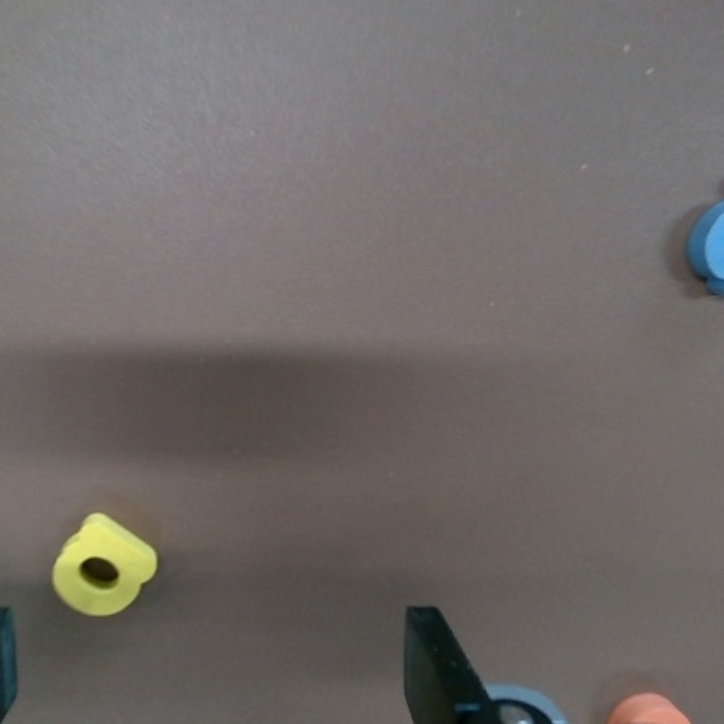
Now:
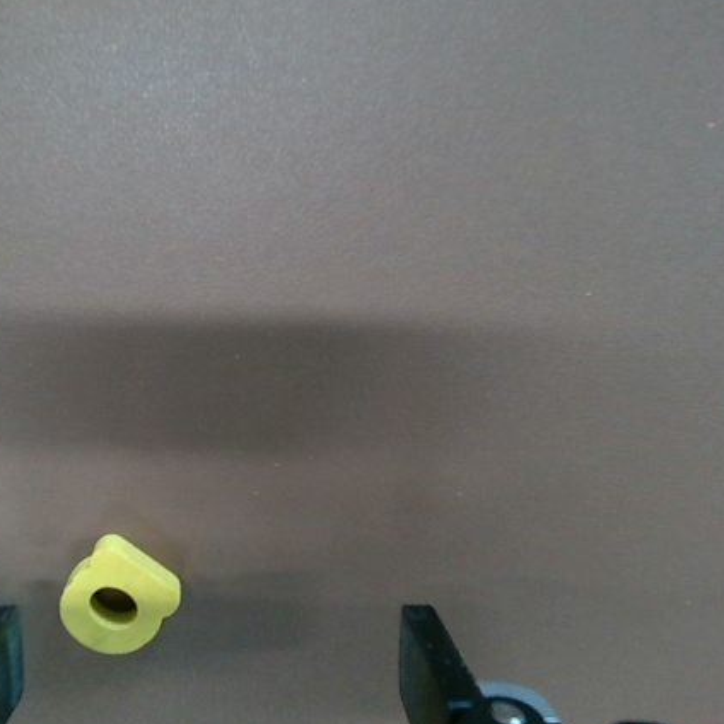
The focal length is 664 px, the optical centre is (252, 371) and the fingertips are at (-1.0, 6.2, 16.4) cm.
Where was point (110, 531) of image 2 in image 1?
[95, 510]
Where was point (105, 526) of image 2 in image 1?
[91, 506]
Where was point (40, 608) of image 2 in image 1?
[36, 578]
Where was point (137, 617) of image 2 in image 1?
[119, 583]
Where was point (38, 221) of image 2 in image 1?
[34, 249]
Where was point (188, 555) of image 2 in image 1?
[165, 529]
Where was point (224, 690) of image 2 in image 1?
[196, 646]
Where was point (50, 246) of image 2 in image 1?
[44, 271]
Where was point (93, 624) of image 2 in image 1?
[81, 589]
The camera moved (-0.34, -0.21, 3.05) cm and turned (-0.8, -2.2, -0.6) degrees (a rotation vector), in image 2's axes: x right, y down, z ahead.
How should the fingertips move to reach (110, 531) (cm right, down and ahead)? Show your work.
Match in image 1: (95, 510)
Lens distortion: small
With the camera's turn undone = (95, 510) rotated by (0.8, 2.2, 0.6) degrees = (121, 498)
Parallax in y = 498 - 531 = -33 px
Pixels from centre = 498 - 371 = 127 px
Depth = (focal length · move down - pixels from centre · move ahead) / parallax = (664 · (-0.21) - 127 · 3.05) / (-33) = (-139.44 - 387.35) / (-33) = -526.79 / (-33) = 16.0 cm
Right of the camera = (x - centre x) · depth / focal length = (110 - 252) · 16.0 / 664 = -3.4 cm
Down from the camera = (y - centre y) · depth / focal length = (531 - 371) · 16.0 / 664 = 3.9 cm
From the fingertips = (right, down, depth) - fingertips = (-3.4, 3.9, 16.0) - (-1.0, 6.2, 16.4) = (-2.4, -2.3, -0.4) cm
Would closing now pinch that exact spot? no
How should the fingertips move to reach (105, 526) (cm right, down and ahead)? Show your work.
Match in image 1: (91, 506)
Lens distortion: small
With the camera's turn undone = (91, 506) rotated by (0.8, 2.2, 0.6) degrees = (117, 494)
Parallax in y = 494 - 526 = -32 px
Pixels from centre = 494 - 371 = 123 px
Depth = (focal length · move down - pixels from centre · move ahead) / parallax = (664 · (-0.21) - 123 · 3.05) / (-32) = (-139.44 - 375.15) / (-32) = -514.59 / (-32) = 16.1 cm
Right of the camera = (x - centre x) · depth / focal length = (105 - 252) · 16.1 / 664 = -3.6 cm
Down from the camera = (y - centre y) · depth / focal length = (526 - 371) · 16.1 / 664 = 3.8 cm
From the fingertips = (right, down, depth) - fingertips = (-3.6, 3.8, 16.1) - (-1.0, 6.2, 16.4) = (-2.6, -2.4, -0.3) cm
Would closing now pinch that exact spot? no
